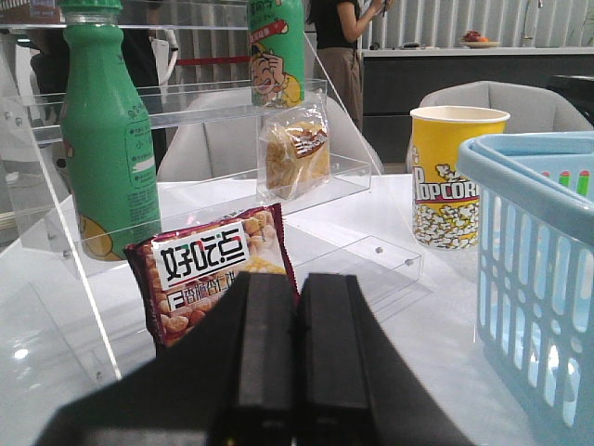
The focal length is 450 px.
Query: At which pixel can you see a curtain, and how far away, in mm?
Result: No curtain in view.
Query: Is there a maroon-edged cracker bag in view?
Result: Yes.
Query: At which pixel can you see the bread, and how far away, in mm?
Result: column 295, row 153, 480 mm
